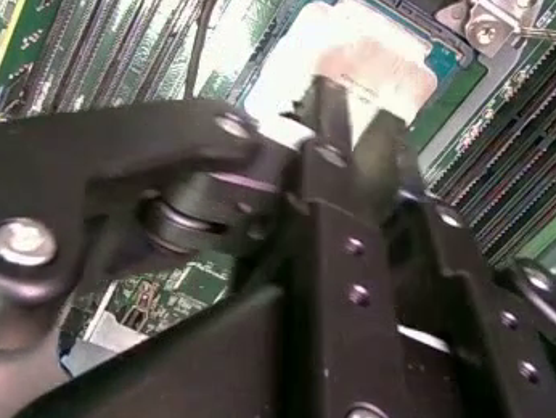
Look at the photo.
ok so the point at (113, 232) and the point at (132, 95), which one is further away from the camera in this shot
The point at (132, 95).
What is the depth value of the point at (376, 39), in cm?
16.6 centimetres.
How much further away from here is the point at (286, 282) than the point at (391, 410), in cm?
2.5 centimetres.
